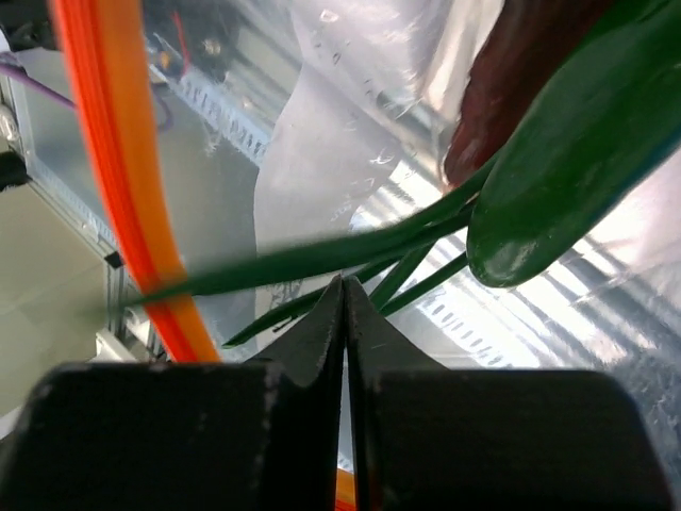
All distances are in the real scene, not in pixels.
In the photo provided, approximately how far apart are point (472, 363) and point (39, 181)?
0.847 m

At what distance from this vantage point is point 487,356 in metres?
0.385

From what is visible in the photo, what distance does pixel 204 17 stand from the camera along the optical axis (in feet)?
1.266

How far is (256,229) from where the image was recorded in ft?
1.602

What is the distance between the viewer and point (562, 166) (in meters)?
0.128

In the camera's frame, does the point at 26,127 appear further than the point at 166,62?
Yes

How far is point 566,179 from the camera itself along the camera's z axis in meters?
0.128

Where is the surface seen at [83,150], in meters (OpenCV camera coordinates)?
(-0.404, -0.134, 0.640)

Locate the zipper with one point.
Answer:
[112, 181]

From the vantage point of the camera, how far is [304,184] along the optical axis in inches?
16.40

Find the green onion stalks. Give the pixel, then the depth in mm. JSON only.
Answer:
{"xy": [319, 256], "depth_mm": 156}

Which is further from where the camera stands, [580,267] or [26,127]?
[26,127]

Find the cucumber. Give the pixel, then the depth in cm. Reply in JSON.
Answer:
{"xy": [580, 160], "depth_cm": 12.5}

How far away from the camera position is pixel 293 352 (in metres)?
0.087

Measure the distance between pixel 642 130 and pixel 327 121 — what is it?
28.1 cm

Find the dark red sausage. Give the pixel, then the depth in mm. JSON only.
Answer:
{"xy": [511, 85], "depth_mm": 236}

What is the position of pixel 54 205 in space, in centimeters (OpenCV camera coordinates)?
(-56.7, -6.0, 80.4)

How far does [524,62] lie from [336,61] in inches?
6.26

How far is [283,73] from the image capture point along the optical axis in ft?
1.212

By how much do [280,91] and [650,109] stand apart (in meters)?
0.318

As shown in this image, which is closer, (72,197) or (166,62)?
(166,62)
